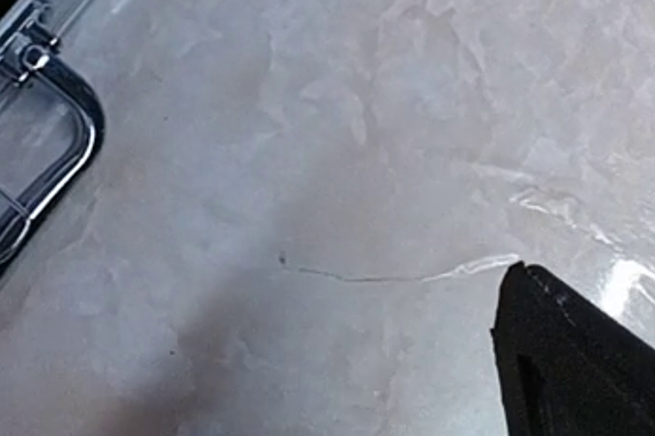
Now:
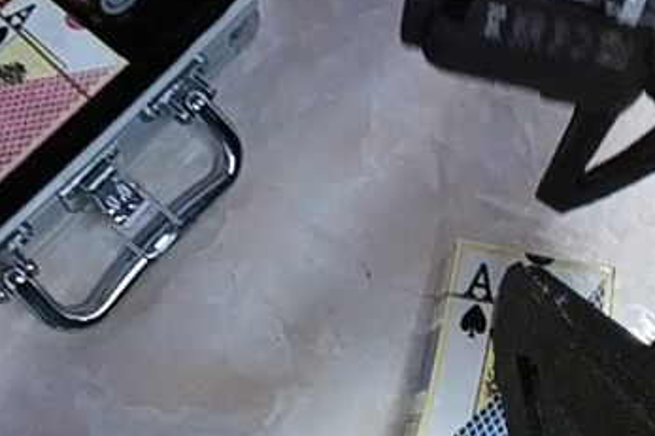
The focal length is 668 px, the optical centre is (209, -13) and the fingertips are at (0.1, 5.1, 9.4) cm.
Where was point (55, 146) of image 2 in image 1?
out of view
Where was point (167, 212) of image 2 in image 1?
[14, 203]
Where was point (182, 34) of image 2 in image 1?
out of view
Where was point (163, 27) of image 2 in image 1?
out of view
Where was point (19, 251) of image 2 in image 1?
out of view
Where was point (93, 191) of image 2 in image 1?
out of view
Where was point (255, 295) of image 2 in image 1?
[140, 298]
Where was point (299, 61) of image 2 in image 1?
out of view
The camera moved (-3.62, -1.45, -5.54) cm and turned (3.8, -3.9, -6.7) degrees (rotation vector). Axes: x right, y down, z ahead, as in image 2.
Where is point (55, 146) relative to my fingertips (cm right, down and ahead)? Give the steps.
Match in image 1: out of view, so can't triangulate
Depth ≈ 24.2 cm
Right of the camera ≈ -5.8 cm
Down from the camera ≈ 6.0 cm
From the fingertips = (right, down, depth) - fingertips = (-5.8, 6.0, 24.2) - (0.1, 5.1, 9.4) = (-5.9, 0.9, 14.8) cm
If I closed now, would that point be between the fingertips? no
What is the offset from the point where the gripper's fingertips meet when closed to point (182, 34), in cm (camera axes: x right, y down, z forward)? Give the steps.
Match in image 1: out of view, so can't triangulate
Depth ≈ 26.2 cm
Right of the camera = (x - centre x) · depth / focal length = (182 - 209) · 26.2 / 668 = -1.1 cm
Down from the camera = (y - centre y) · depth / focal length = (34 - (-13)) · 26.2 / 668 = 1.8 cm
From the fingertips = (right, down, depth) - fingertips = (-1.1, 1.8, 26.2) - (0.1, 5.1, 9.4) = (-1.2, -3.3, 16.8) cm
If I closed now, would that point be between the fingertips? no
